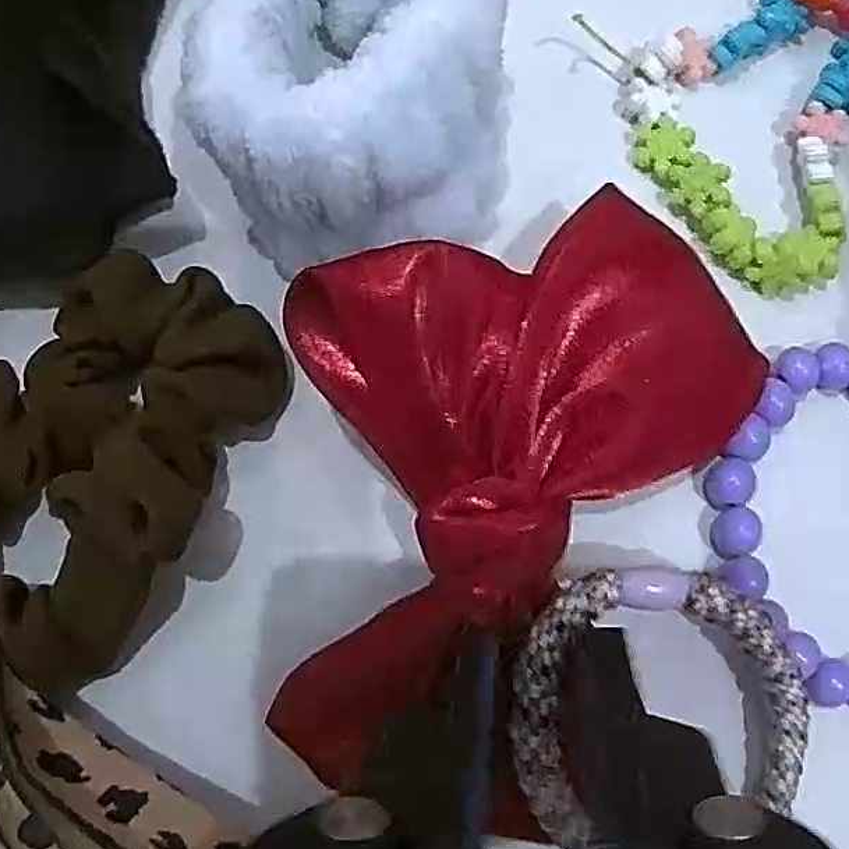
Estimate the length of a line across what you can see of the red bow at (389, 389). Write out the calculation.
Actual span ≈ 5.8 cm
Endpoints: (292, 282), (554, 570)
Apparent span = √((554 − 292)² + (570 − 282)²) = 389 px
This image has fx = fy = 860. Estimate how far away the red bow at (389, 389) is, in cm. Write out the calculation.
Distance = focal length × actual span / apparent span = 860 × 5.8 / 389 = 12.8 cm
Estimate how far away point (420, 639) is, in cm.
12.2
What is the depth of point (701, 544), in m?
0.16
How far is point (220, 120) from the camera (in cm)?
11.1
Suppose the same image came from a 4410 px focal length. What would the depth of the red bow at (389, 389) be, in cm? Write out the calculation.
Distance = focal length × actual span / apparent span = 4410 × 5.8 / 389 = 65.8 cm
